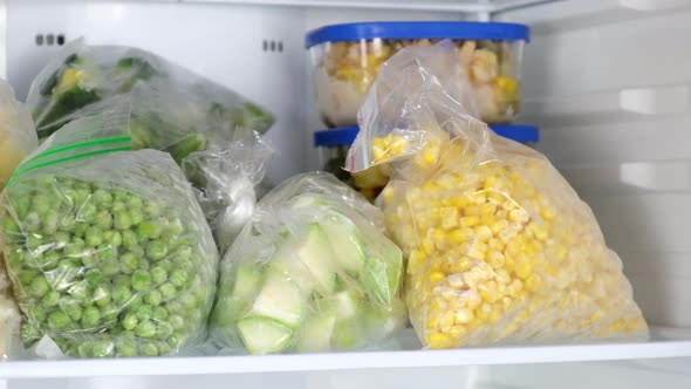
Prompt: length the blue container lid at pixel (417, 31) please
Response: 0.18 metres.

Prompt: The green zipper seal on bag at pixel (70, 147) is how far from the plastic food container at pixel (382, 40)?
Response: 0.29 metres.

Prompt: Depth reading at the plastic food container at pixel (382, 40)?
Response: 1.46 metres.

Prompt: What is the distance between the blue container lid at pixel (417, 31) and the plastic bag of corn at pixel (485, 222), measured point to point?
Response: 0.20 metres.

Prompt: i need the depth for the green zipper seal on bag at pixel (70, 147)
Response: 1.29 metres.

